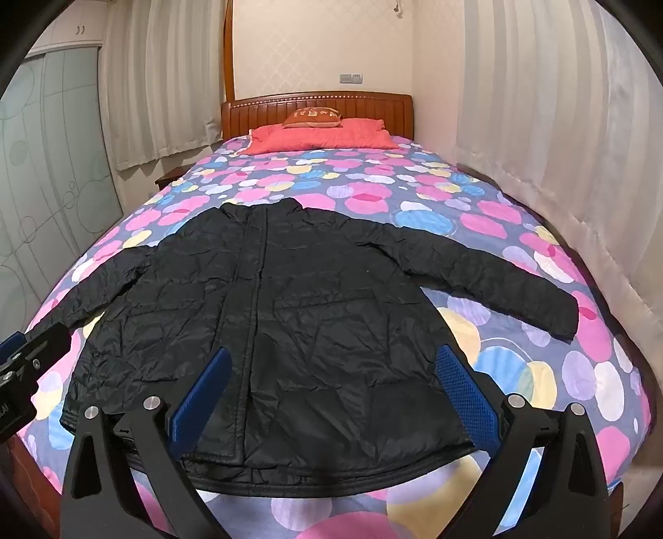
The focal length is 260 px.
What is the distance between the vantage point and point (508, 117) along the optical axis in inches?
22.53

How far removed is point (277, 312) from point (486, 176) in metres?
0.947

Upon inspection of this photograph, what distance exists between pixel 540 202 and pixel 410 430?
0.740 metres

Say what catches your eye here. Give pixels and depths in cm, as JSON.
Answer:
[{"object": "small orange cushion", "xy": [313, 117], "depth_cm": 130.6}, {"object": "folded coral-red quilt", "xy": [323, 137], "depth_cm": 130.6}]

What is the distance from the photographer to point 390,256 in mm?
421

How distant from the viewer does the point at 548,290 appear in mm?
332

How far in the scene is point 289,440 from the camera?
0.640ft

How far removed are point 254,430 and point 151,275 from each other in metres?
0.344

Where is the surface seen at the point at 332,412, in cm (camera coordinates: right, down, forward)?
(-0.3, 13.0, 22.3)

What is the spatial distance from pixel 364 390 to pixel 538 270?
1.457 feet

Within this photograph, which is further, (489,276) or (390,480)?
(489,276)

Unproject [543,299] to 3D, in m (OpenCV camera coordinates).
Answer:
(0.352, 0.035, 0.323)

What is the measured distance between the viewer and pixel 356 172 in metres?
0.886

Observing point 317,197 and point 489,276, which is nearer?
point 489,276

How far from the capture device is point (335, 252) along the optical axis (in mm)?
445

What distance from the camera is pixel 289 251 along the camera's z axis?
451 millimetres

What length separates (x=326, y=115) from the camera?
1.308 m

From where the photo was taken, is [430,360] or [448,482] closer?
[448,482]
